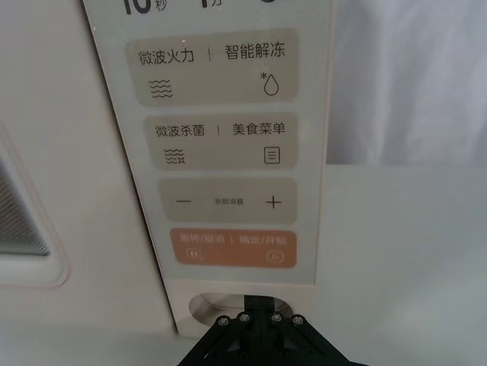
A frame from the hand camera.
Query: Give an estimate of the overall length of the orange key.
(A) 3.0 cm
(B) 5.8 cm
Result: B
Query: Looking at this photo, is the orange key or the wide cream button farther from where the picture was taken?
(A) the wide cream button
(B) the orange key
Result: A
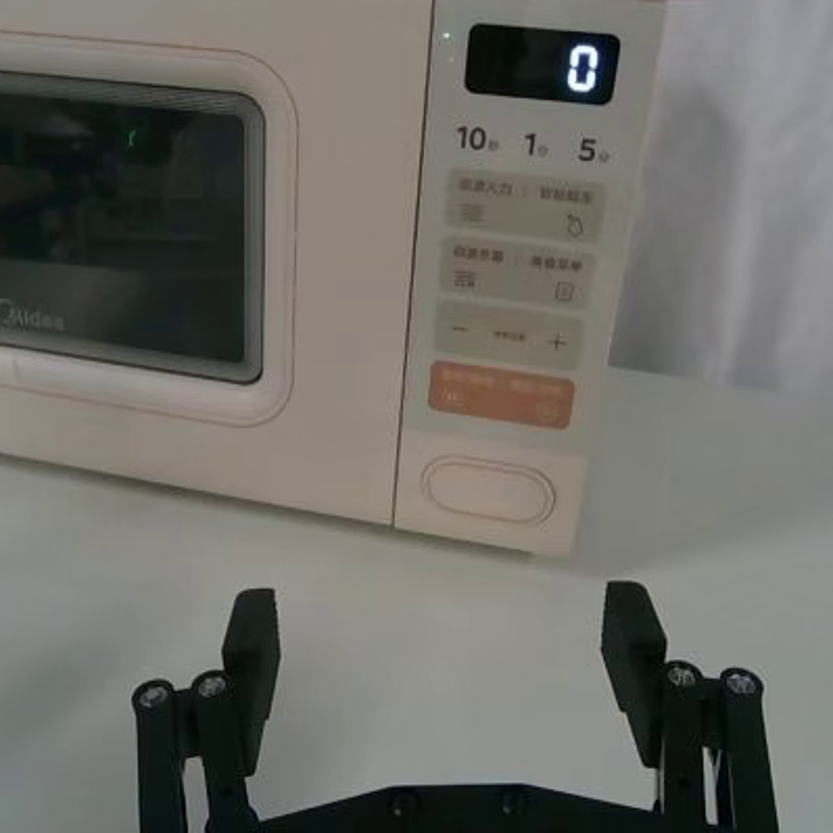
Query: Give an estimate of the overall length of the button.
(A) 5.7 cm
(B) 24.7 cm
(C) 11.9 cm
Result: A
